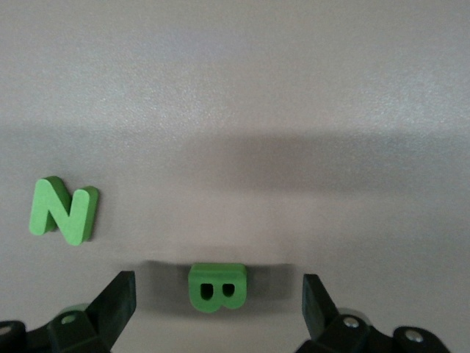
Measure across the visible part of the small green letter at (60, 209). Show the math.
Physical size ≈ 3.2 cm
Endpoints: (33, 202), (94, 219)
Size in pixels = sqrt((94 - 33)^2 + (219 - 202)^2) = 63 px
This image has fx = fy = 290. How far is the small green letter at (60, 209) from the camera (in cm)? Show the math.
Distance from the camera = focal length * physical size / size in pixels = 290 * 3.2 / 63 = 14.7 cm
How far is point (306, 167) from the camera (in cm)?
14.8
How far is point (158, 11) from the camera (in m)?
0.138
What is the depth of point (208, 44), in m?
0.140
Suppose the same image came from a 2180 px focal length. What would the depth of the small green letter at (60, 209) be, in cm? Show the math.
Distance from the camera = focal length * physical size / size in pixels = 2180 * 3.2 / 63 = 110.7 cm
